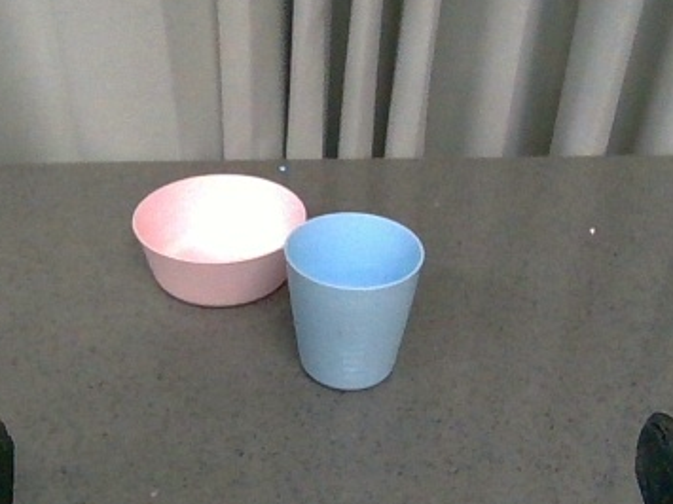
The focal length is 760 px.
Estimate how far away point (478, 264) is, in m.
0.550
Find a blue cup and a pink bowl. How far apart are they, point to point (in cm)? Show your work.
Blue cup: at (355, 264), depth ≈ 45.9 cm
Pink bowl: at (211, 232), depth ≈ 58.0 cm
Difference across the image ≈ 9.8 cm
Depth difference = 58.0 - 45.9 = 12.1 cm
Total distance = √(difference across the image² + depth difference²) = √(9.8² + 12.1²) = 15.6 cm
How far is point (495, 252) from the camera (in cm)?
56.5
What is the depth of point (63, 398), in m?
0.439
